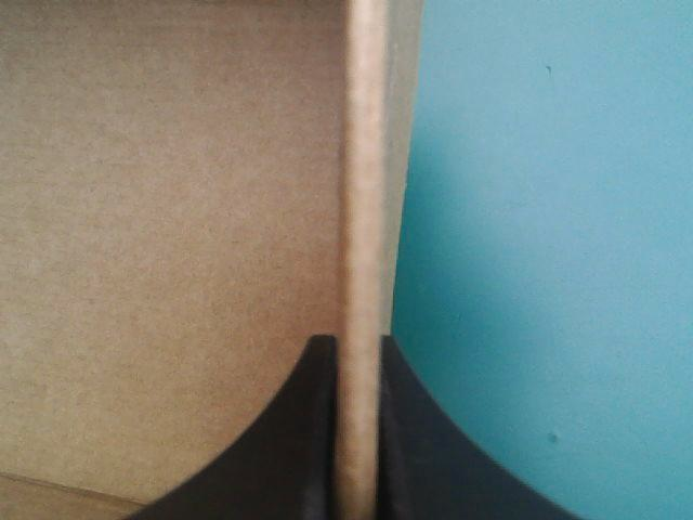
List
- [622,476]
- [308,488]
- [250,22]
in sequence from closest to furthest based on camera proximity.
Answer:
1. [308,488]
2. [250,22]
3. [622,476]

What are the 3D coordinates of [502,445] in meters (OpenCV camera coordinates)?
(0.073, 0.098, 0.250)

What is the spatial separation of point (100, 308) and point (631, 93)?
0.24 meters

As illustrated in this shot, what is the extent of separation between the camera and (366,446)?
0.280ft

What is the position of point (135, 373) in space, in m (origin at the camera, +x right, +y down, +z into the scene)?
(-0.072, 0.048, 0.185)

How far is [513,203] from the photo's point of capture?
10.00 inches

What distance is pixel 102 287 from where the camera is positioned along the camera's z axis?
0.602 feet

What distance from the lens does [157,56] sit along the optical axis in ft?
0.56

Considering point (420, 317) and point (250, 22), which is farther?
point (420, 317)

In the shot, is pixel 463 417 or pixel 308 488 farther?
pixel 463 417

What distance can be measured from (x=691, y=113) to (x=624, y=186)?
0.04 metres

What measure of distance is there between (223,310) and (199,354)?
0.058ft

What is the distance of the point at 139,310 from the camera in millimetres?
182

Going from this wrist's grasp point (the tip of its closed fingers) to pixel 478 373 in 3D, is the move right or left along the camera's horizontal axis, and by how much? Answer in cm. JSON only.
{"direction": "right", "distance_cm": 6.1}

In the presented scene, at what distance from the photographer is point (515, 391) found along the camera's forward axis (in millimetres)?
249

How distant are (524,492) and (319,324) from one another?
0.353 ft

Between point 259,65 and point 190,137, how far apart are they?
0.03 m

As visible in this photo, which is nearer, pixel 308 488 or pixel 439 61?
pixel 308 488

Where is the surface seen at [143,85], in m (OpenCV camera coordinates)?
(-0.064, -0.048, 0.171)

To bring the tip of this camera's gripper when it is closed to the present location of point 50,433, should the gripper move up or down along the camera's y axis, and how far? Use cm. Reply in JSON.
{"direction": "down", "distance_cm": 3.9}

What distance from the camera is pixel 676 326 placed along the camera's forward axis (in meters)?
0.23

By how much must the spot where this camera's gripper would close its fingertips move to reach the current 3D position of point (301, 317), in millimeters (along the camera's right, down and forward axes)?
(-15, -6, 49)

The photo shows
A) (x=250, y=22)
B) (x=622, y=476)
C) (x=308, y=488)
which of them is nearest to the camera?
(x=308, y=488)

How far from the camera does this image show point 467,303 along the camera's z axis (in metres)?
0.26

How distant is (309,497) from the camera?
0.206 feet

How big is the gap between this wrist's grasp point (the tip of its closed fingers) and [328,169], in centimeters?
6.8

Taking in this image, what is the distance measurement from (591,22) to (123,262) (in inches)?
8.93
